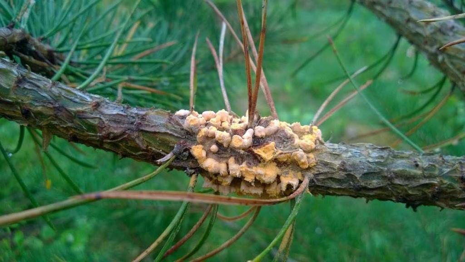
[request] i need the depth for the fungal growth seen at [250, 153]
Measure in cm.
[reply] Roughly 15.0 centimeters.
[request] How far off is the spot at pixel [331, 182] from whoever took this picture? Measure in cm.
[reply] Roughly 15.3 centimeters.
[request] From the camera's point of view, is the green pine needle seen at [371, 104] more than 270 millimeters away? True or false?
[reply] False.
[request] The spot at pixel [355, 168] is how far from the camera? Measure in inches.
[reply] Roughly 6.0 inches.
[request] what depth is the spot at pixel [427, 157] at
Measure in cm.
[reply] Roughly 15.6 centimeters.
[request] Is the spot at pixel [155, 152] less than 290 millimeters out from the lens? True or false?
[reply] True.
